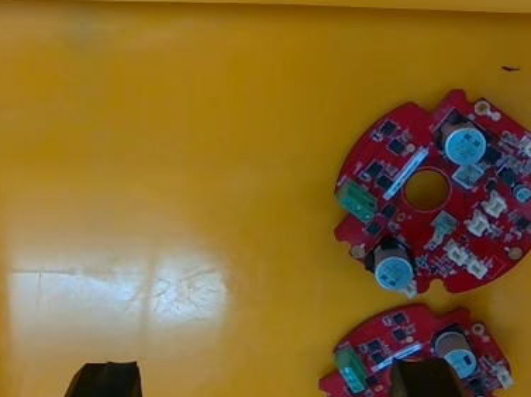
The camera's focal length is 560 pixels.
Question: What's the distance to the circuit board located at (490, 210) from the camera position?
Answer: 24.0 centimeters from the camera.

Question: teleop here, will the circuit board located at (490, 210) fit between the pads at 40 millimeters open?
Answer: No

